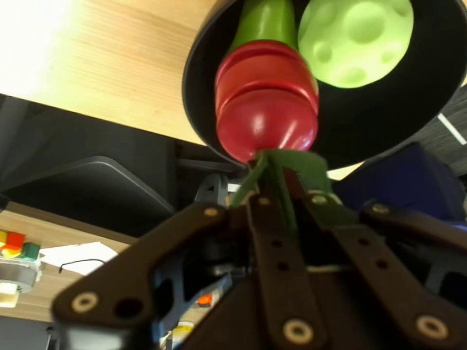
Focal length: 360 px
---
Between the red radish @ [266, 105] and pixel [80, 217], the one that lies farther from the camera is pixel [80, 217].
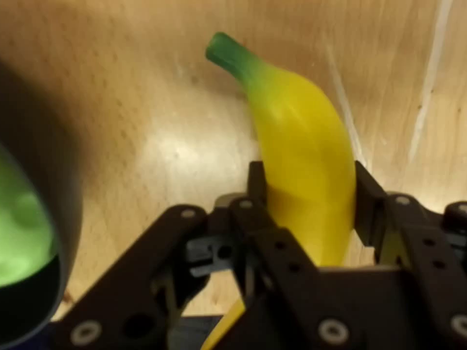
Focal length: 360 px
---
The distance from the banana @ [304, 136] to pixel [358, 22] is 5.9 cm.
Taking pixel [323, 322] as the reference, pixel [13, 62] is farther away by 10.3 cm.
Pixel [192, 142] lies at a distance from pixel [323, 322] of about 13.1 cm.
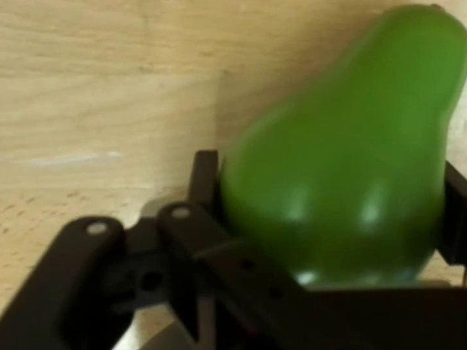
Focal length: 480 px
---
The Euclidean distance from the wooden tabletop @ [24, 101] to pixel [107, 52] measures 3.6 cm.
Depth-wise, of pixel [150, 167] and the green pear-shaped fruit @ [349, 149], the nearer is the green pear-shaped fruit @ [349, 149].
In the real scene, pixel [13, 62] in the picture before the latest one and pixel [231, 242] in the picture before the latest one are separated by 13.6 cm, point to point.
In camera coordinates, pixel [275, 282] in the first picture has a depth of 8.0 cm.
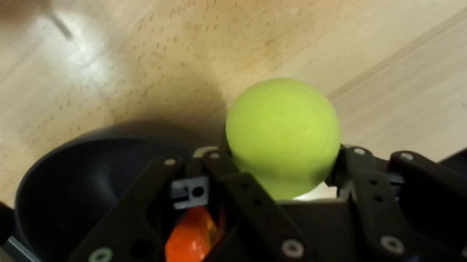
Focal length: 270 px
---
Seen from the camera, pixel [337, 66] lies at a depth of 20.3 cm.
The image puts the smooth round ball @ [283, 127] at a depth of 12.7 cm.
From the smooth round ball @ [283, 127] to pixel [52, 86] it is 18.4 cm.
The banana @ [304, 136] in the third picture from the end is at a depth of 13.3 cm.
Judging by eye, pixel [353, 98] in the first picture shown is 28.2 cm from the camera.
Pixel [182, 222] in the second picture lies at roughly 11.5 cm from the camera.
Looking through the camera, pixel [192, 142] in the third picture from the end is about 18.5 cm away.
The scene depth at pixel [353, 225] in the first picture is 10.8 cm.
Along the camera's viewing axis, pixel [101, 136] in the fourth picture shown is 15.2 cm out.
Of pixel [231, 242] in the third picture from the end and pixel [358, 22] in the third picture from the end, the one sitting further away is pixel [358, 22] in the third picture from the end.
